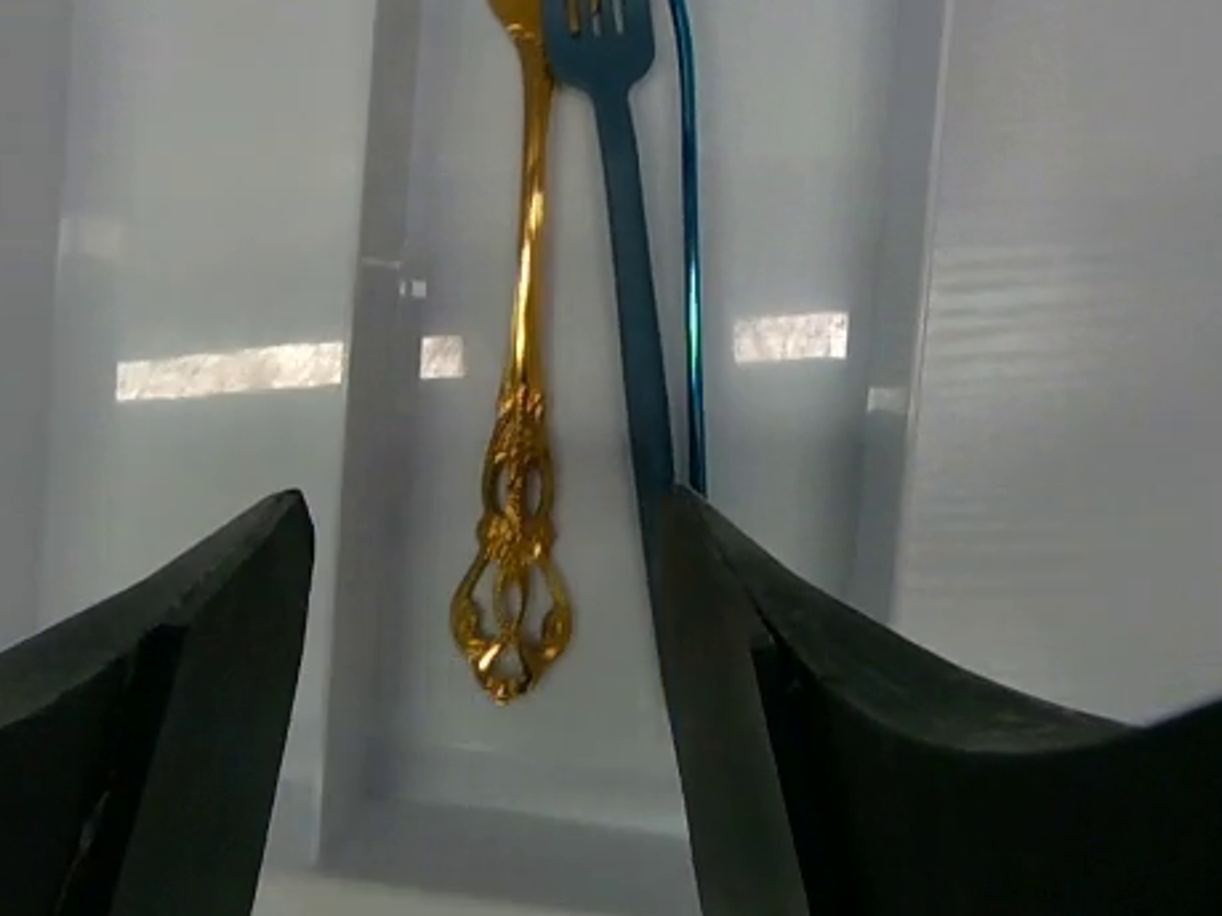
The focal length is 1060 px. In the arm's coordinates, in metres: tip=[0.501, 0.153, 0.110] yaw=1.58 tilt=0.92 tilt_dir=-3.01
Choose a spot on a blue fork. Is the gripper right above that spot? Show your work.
Blue fork: at (603, 46)
Spot straight below the gripper: (549, 477)
Error right in the picture ≈ 0.013 m
Error up in the picture ≈ 0.089 m
Picture right, in the arm's axes = (cos(yaw), sin(yaw)) = (cos(1.58), sin(1.58)) = (-0.009, 1.000)
Picture up, in the arm's axes = (-sin(yaw), cos(yaw)) = (-1.000, -0.009)
Move = error right × picture right + error up × picture up = 0.013 × (-0.009, 1.000) + 0.089 × (-1.000, -0.009) = (-0.089, 0.012) m
New position = tip + move = (0.501, 0.153) + (-0.089, 0.012) = (0.412, 0.165) m
Length of the move = √((-0.089)² + 0.012²) = 0.090 m
Lined up (within 0.02 m)? 0.090 ≥ 0.02, so no
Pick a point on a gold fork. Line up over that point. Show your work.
Gold fork: at (507, 653)
Spot straight below the gripper: (549, 477)
Error right in the picture ≈ -0.009 m
Error up in the picture ≈ -0.038 m
Picture right, in the arm's axes = (cos(yaw), sin(yaw)) = (cos(1.58), sin(1.58)) = (-0.009, 1.000)
Picture up, in the arm's axes = (-sin(yaw), cos(yaw)) = (-1.000, -0.009)
Move = error right × picture right + error up × picture up = -0.009 × (-0.009, 1.000) + (-0.038) × (-1.000, -0.009) = (0.038, -0.009) m
New position = tip + move = (0.501, 0.153) + (0.038, -0.009) = (0.539, 0.144) m
Length of the move = √(0.038² + (-0.009)²) = 0.039 m
Lined up to begin with (within 0.02 m)? 0.039 ≥ 0.02, so no
